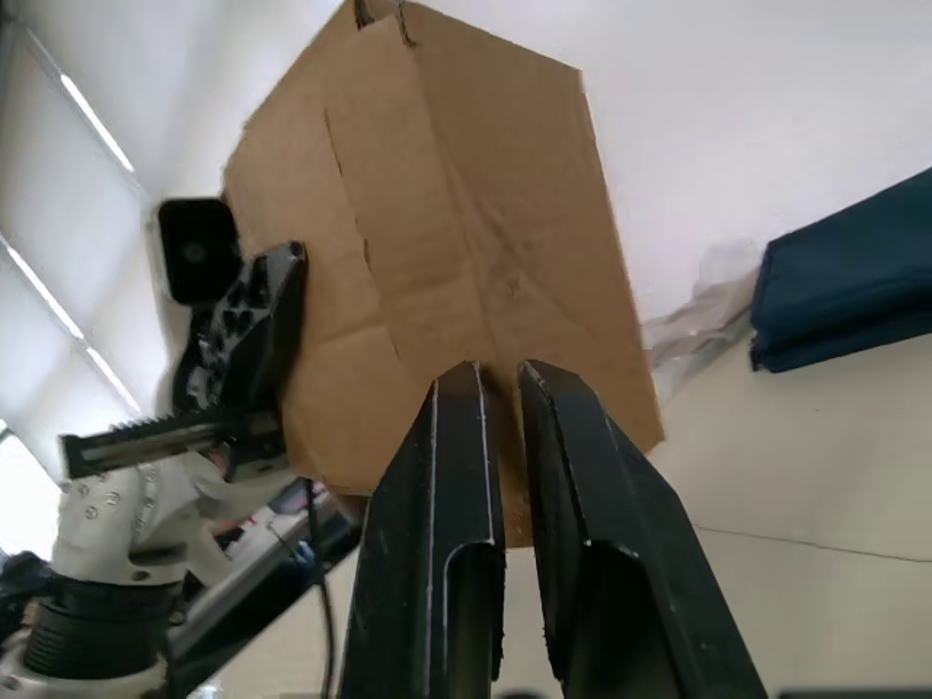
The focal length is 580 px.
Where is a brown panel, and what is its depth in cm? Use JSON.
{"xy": [452, 246], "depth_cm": 10.1}
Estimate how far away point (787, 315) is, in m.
0.474
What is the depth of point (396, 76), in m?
0.099
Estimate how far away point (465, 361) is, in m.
0.099
